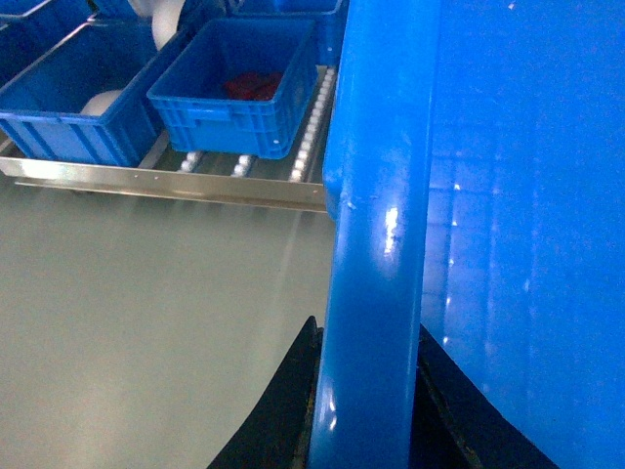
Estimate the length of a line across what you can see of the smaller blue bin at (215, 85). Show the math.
Physical span: about 39.7 cm
Opposite edges: (156, 82), (312, 91)
Span in pixels = sqrt((312 - 156)^2 + (91 - 82)^2) = 156 px
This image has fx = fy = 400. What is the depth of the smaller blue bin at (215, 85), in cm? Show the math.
Distance = focal length * physical span / span in pixels = 400 * 39.7 / 156 = 101.8 cm
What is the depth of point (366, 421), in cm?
6.6
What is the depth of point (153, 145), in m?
1.037
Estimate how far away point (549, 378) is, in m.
0.194
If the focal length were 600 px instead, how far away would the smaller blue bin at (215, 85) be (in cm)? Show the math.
Distance = focal length * physical span / span in pixels = 600 * 39.7 / 156 = 152.7 cm
